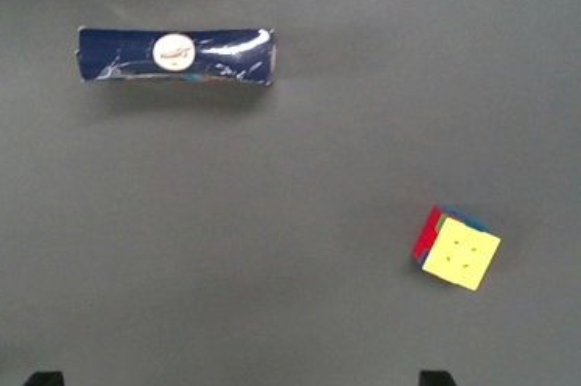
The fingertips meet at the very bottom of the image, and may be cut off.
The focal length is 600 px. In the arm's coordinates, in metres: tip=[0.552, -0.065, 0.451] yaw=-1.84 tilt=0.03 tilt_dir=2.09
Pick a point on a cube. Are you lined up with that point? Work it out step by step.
Cube: at (455, 249)
Where the gripper would land: (276, 160)
Error right in the image: about 0.169 m
Error up in the image: about -0.082 m
Image right, in the arm's axes = (cos(yaw), sin(yaw)) = (cos(-1.84), sin(-1.84)) = (-0.266, -0.964)
Image up, in the arm's axes = (-sin(yaw), cos(yaw)) = (0.964, -0.266)
Move = error right * image right + error up * image up = 0.169 * (-0.266, -0.964) + (-0.082) * (0.964, -0.266) = (-0.124, -0.141) m
Target = tip + move = (0.552, -0.065) + (-0.124, -0.141) = (0.428, -0.206) m
Length of the move = sqrt((-0.124)^2 + (-0.141)^2) = 0.188 m
Lined up (within 0.02 m)? 0.188 >= 0.02, so no
